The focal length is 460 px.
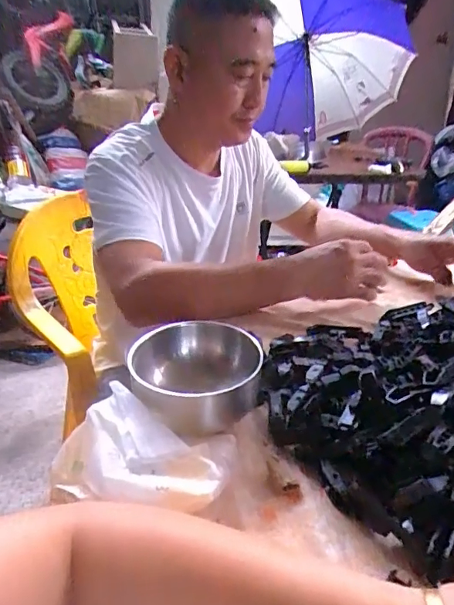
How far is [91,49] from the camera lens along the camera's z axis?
1356mm

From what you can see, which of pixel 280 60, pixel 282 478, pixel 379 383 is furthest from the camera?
pixel 280 60

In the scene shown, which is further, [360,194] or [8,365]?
[360,194]

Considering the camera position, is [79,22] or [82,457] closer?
[82,457]

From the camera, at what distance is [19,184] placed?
1.675 meters

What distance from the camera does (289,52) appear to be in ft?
6.960

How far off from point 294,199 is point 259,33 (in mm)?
307

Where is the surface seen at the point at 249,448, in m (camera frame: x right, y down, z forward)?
(0.020, 0.136, 0.422)

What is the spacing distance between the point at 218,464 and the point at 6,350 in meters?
1.507

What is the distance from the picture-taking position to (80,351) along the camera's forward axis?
91.8cm

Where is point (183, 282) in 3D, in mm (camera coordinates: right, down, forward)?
(-60, -28, 630)

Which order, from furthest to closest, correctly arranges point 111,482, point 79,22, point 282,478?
point 79,22 → point 282,478 → point 111,482

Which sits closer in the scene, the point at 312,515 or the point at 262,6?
the point at 312,515

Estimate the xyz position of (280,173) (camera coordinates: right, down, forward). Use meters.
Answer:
(0.108, -0.261, 0.921)

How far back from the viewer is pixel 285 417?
0.441 meters

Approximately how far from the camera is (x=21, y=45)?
1.412 metres

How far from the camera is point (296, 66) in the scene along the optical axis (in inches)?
89.48

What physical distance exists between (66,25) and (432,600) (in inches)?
61.17

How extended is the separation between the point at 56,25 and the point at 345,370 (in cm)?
141.6

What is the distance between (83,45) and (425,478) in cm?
145.3

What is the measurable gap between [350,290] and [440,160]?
2310 mm

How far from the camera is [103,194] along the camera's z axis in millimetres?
680

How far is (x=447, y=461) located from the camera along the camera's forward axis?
351 millimetres
